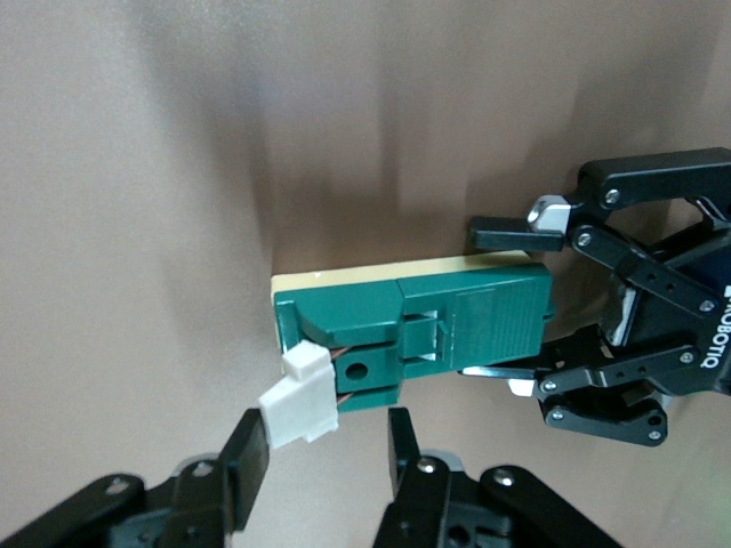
- the spot at pixel [46, 288] distance from viewpoint: 18.0 cm
- the spot at pixel [29, 107] camera depth: 15.2 cm
- nearest to cam (the spot at pixel [352, 70]|the spot at pixel [328, 457]): the spot at pixel [352, 70]
- the spot at pixel [362, 259] observed depth: 20.0 cm
- the spot at pixel [372, 345] camera distance: 16.9 cm
- distance camera to the spot at pixel [382, 211]: 19.2 cm
